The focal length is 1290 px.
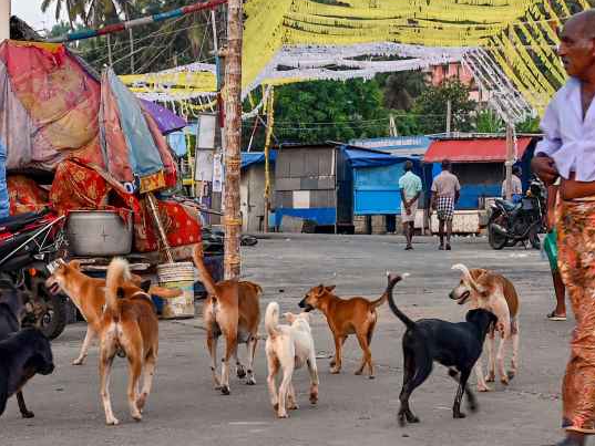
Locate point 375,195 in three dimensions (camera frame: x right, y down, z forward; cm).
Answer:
(262, -93, 4388)

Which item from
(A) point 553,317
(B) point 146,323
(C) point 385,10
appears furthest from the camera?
(C) point 385,10

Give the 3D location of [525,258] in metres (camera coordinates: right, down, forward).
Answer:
(4.19, 0.65, 23.95)

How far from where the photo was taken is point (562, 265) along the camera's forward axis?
6209 millimetres

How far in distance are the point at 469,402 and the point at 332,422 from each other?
84 cm

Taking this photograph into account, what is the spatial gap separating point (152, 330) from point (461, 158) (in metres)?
35.3

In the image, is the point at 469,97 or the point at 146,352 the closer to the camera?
the point at 146,352

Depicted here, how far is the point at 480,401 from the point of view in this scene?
8.13m

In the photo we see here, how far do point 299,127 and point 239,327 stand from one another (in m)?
52.1

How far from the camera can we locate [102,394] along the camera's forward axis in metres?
7.38

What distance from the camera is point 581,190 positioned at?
239 inches

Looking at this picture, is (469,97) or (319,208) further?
(469,97)

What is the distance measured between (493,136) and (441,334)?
1478 inches

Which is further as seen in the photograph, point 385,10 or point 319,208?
point 319,208

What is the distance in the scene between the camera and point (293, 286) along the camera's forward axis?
56.1ft

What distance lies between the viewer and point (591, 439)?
6.80 m

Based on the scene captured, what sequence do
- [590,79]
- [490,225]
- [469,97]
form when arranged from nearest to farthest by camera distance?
[590,79]
[490,225]
[469,97]

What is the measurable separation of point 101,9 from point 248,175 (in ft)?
85.3

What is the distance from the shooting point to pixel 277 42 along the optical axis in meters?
23.3

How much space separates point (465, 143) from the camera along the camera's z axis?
143 feet

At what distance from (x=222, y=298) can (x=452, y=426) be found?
6.56 feet

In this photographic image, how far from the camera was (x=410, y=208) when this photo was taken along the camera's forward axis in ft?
91.6

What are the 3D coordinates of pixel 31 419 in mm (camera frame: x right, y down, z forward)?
(-1572, 1166, 7564)
